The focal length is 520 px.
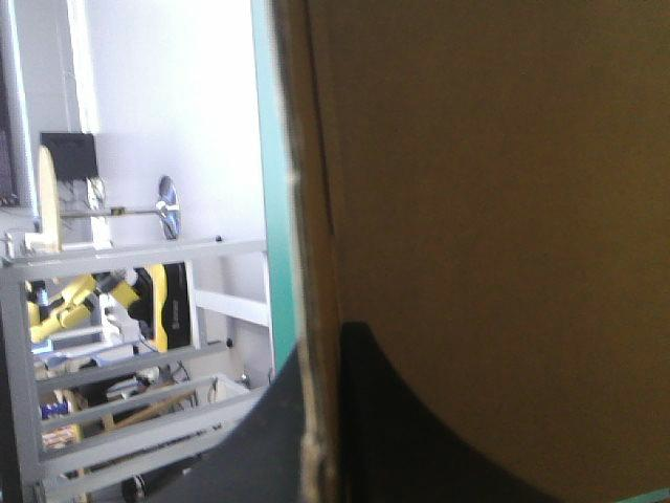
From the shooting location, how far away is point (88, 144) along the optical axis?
409.7 centimetres

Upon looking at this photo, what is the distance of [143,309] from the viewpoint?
9.674 feet

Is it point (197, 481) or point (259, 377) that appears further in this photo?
point (259, 377)

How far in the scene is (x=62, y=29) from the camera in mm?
4066

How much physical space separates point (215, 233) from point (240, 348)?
0.592 metres

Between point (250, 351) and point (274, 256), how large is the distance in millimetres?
1964

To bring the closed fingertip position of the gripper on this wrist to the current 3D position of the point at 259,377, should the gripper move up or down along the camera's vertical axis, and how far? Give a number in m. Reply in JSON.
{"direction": "down", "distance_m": 0.661}

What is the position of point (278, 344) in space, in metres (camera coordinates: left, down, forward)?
(0.056, 0.129, 0.565)

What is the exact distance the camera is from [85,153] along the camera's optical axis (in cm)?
408.3

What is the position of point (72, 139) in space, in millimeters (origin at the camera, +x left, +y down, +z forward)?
(1990, -663, 4032)

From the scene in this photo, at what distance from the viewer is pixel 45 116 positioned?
3.984 m

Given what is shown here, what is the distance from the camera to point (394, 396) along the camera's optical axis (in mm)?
84

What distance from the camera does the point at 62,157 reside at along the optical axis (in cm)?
399.6

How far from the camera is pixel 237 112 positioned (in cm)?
237.8

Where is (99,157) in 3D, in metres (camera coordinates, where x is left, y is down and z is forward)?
(1.857, -0.548, 4.198)

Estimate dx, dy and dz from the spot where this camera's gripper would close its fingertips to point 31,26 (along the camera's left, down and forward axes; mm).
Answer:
(2245, -1528, 3808)

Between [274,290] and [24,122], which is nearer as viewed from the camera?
[274,290]

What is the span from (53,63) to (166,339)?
2567 millimetres

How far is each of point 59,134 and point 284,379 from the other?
14.618 feet

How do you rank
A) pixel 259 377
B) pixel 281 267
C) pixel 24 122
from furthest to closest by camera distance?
pixel 24 122 → pixel 259 377 → pixel 281 267

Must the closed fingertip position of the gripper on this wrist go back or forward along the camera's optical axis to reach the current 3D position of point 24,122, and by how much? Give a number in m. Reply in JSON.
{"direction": "forward", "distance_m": 3.764}

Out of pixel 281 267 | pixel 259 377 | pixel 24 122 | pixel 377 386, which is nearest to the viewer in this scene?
pixel 377 386

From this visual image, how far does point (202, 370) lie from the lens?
287.7cm

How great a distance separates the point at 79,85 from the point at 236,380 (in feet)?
9.484

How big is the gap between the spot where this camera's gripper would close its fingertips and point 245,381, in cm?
248.2

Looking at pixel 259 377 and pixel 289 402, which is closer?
pixel 289 402

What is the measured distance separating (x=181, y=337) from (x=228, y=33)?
158.9cm
